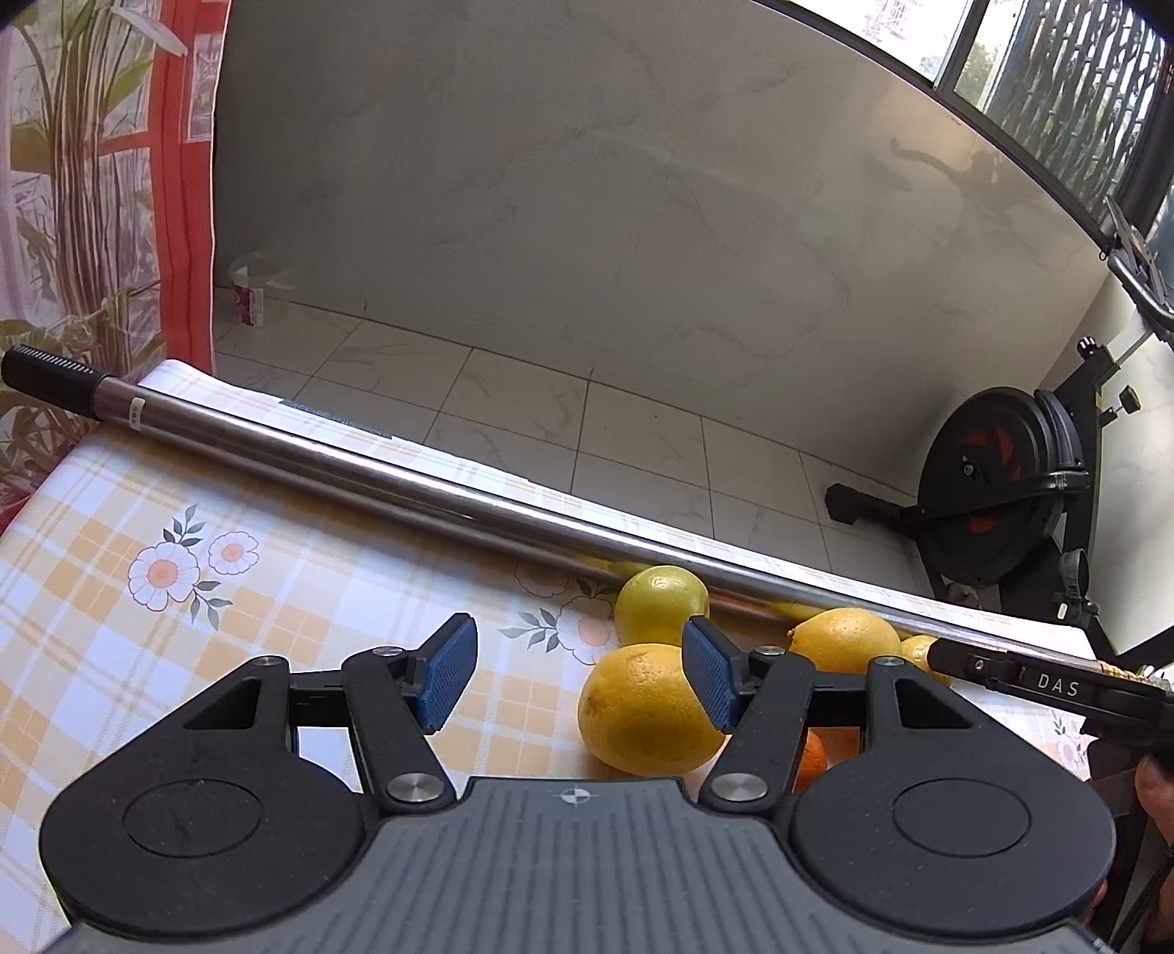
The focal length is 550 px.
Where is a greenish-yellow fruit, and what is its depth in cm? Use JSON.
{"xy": [659, 603], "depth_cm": 23.3}
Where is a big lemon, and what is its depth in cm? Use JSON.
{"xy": [647, 708], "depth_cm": 18.6}
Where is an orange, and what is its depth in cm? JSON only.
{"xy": [814, 754], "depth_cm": 20.5}
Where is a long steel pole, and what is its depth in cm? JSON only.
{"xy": [440, 492], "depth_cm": 26.3}
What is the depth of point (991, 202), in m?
0.850
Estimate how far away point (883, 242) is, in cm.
98.7
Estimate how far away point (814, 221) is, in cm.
98.9
